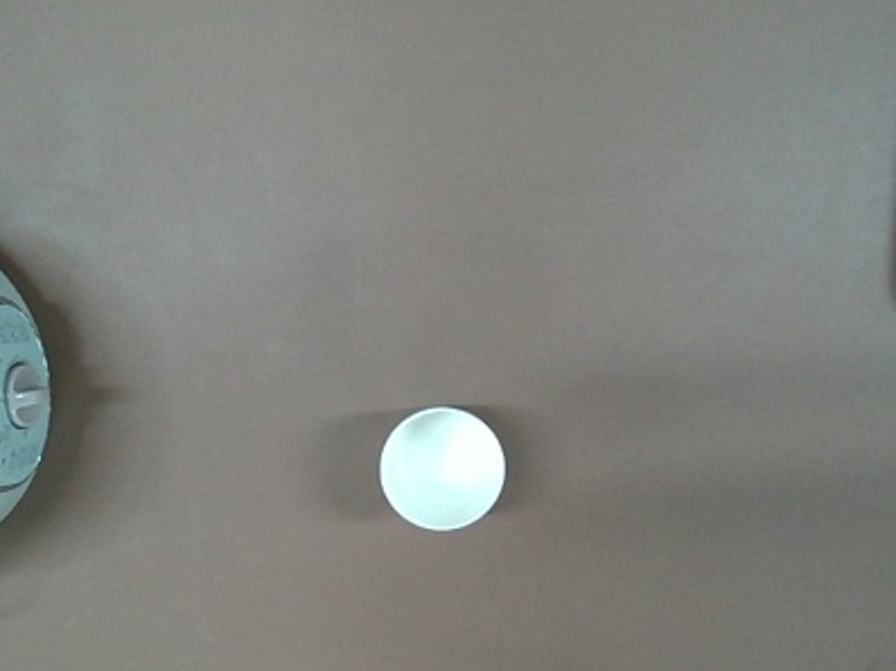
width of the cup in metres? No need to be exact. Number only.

0.08

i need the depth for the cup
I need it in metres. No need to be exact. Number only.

0.59

